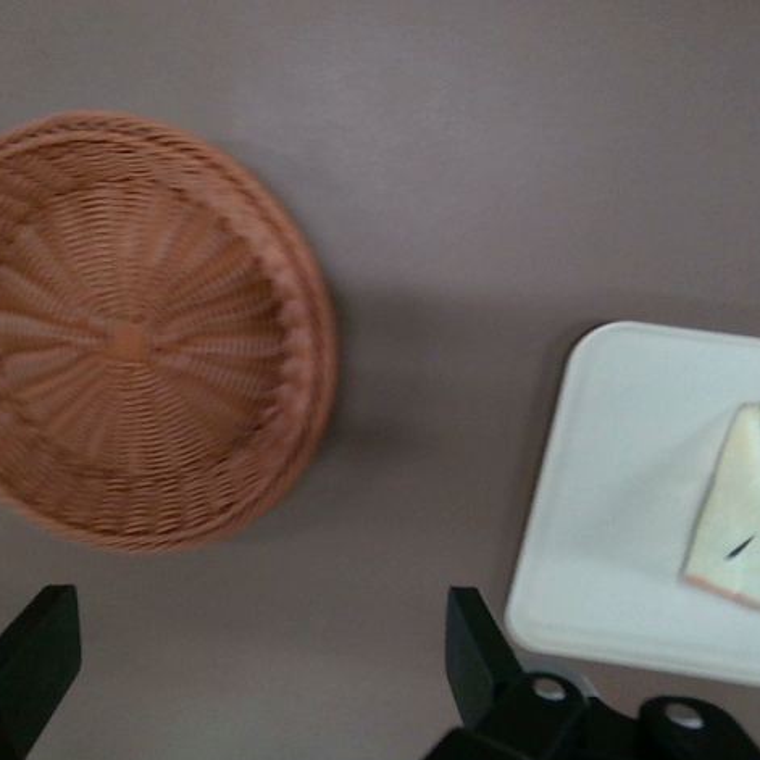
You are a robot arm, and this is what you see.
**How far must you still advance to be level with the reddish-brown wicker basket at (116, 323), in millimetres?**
298mm

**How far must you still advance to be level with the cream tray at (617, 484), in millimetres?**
282mm

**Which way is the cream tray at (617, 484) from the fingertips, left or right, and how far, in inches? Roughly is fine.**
9in right

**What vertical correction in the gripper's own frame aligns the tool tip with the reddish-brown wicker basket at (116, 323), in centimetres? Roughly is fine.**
6cm up

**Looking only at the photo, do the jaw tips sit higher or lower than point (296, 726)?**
higher

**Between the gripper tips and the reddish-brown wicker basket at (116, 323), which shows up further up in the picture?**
the reddish-brown wicker basket at (116, 323)

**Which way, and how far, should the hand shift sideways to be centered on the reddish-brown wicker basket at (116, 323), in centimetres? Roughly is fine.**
13cm left

